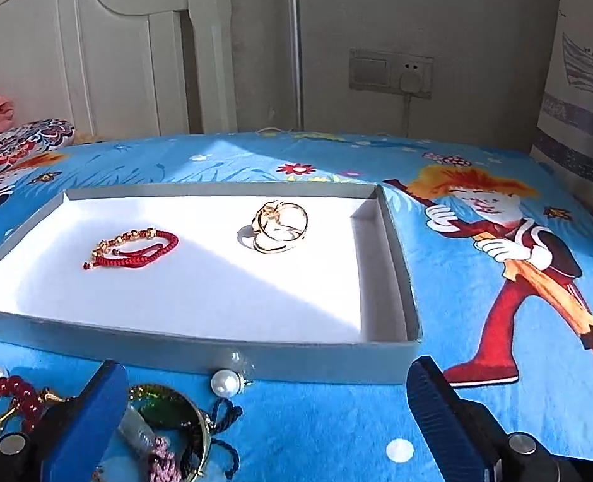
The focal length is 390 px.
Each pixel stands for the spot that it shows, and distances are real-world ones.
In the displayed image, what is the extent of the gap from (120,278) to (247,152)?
0.869 feet

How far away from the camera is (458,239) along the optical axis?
29.9cm

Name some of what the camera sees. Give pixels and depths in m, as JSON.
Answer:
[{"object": "tray", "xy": [153, 341], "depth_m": 0.172}, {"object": "round pendant", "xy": [165, 408], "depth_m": 0.157}]

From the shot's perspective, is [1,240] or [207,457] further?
[1,240]

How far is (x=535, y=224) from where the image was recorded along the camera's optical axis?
0.323m

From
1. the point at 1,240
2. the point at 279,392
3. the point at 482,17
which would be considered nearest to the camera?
the point at 279,392

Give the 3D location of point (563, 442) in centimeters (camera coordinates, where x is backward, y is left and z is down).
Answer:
(-14.1, -13.6, 9.7)

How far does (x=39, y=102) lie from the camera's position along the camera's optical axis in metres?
0.970

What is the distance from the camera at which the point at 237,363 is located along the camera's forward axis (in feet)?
0.581

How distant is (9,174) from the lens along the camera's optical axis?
0.450m

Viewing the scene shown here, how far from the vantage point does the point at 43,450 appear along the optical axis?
2.32 inches

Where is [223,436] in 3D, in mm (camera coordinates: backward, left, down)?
(-157, 32, 88)

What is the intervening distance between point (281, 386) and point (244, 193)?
177mm

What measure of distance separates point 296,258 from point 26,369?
193 millimetres

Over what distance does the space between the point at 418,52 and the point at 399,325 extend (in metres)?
0.697

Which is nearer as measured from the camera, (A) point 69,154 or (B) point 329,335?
(B) point 329,335

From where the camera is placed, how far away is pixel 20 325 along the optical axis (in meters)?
0.181

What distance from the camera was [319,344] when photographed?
0.545ft
